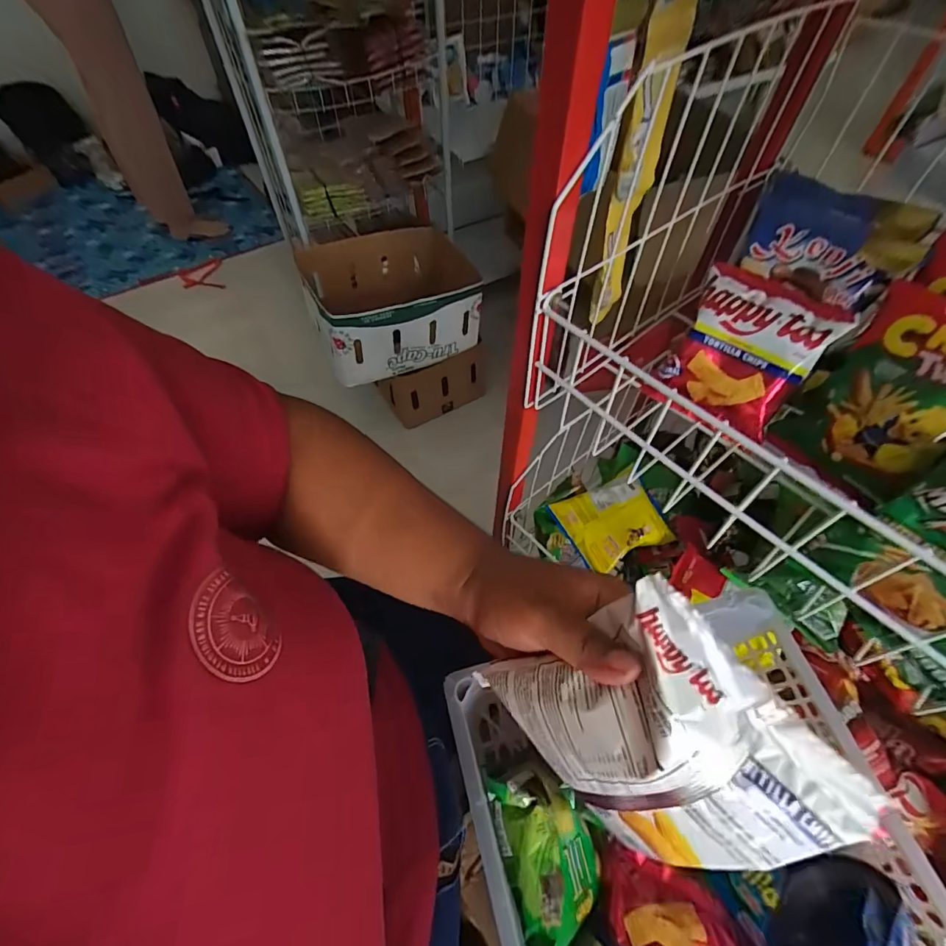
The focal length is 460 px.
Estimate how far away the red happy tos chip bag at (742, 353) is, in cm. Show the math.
Opposite edges: (796, 288), (717, 419)
True span ≈ 14.1 cm
Span in pixels = √((796 − 717)² + (419 − 288)²) = 153 px
Depth = focal length × true span / span in pixels = 460 × 14.1 / 153 = 42.4 cm
